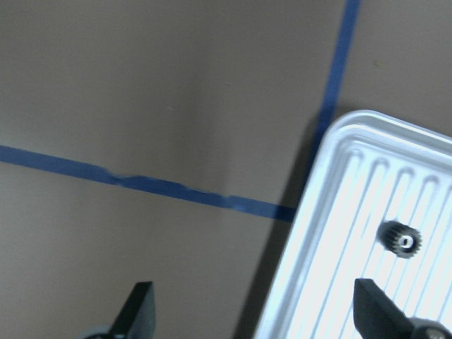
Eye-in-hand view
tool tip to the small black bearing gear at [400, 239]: 12.3 cm
